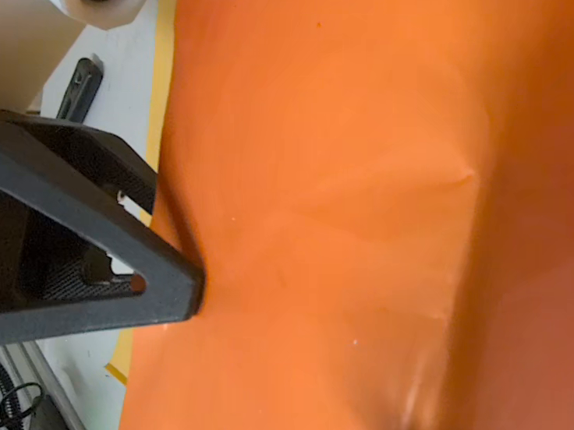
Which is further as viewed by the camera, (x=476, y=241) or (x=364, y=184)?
(x=364, y=184)

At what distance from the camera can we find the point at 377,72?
0.372ft

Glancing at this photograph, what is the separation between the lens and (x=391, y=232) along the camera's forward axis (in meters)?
0.111

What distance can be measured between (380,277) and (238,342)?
59mm

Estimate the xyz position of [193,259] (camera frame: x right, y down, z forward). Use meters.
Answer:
(-0.027, 0.013, 0.183)

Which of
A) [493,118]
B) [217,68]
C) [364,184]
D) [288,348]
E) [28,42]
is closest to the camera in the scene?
[493,118]

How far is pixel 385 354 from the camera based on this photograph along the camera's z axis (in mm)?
112

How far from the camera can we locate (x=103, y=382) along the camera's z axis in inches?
18.65

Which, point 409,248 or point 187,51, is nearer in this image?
point 409,248

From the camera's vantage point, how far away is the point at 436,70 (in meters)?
0.101

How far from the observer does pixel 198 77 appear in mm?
182

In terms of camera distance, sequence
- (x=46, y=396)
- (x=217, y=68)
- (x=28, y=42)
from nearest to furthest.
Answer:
(x=217, y=68)
(x=28, y=42)
(x=46, y=396)

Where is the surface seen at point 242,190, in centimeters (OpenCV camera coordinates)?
(-1.1, -0.7, 16.1)

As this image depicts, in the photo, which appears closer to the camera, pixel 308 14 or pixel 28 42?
pixel 308 14

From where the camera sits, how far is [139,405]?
0.676ft

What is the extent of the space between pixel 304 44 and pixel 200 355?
3.68 inches

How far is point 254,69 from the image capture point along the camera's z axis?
15.5 centimetres

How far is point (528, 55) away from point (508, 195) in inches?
1.02

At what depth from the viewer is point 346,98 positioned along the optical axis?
122mm

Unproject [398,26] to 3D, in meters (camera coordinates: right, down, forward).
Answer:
(0.023, -0.037, 0.109)

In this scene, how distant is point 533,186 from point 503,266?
0.68 inches

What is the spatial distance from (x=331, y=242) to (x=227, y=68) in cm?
6.7

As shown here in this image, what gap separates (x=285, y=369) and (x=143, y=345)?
84 mm
